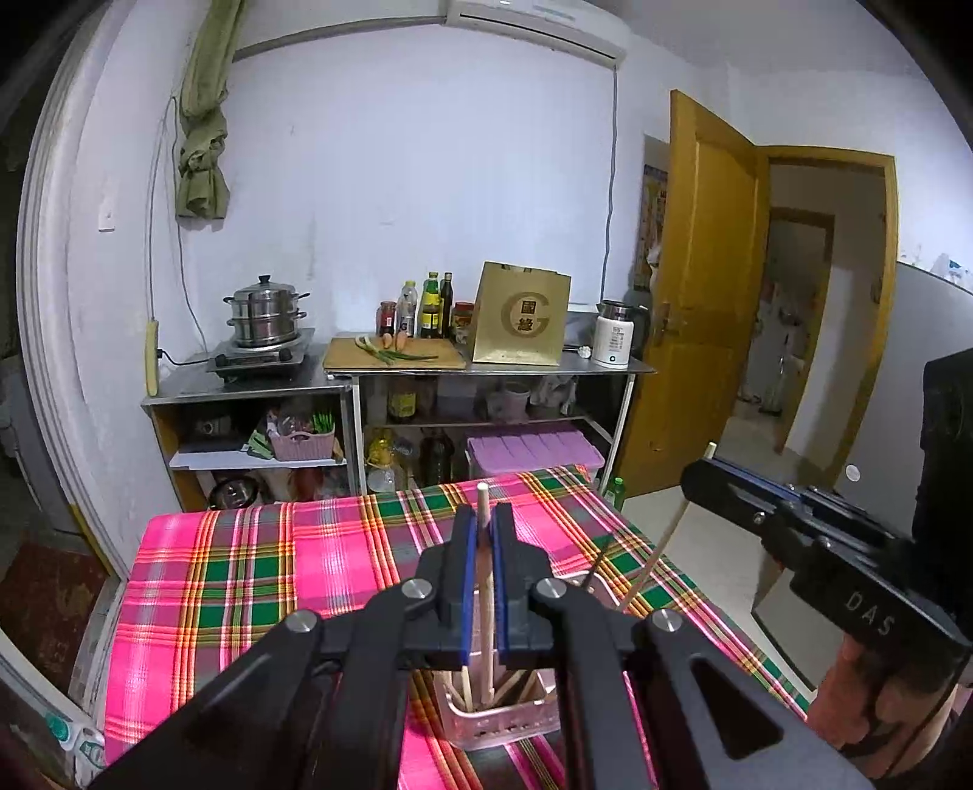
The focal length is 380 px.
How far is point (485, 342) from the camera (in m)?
1.178
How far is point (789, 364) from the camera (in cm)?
297.6
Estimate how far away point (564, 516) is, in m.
0.581
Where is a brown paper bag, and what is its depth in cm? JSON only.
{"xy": [522, 305], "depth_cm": 111.9}
